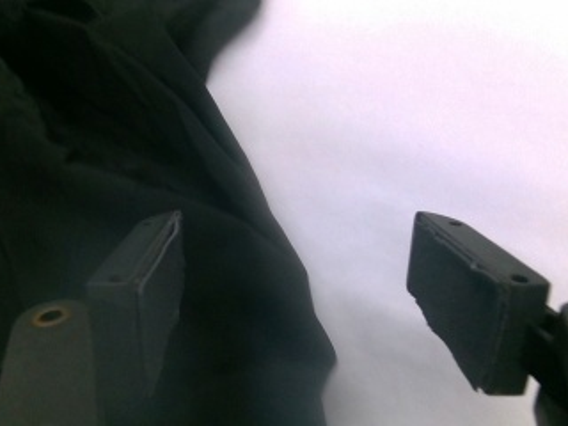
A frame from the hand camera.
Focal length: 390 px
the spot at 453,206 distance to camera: 15 cm.
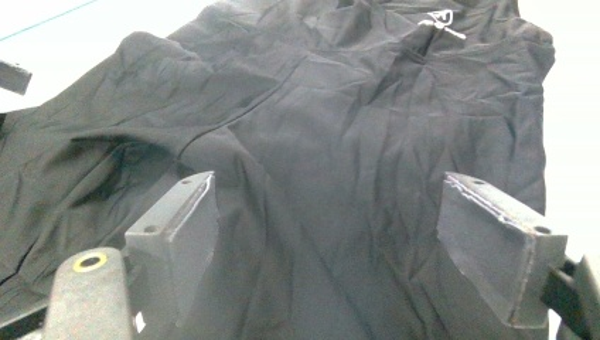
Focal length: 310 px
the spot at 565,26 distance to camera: 28 cm.
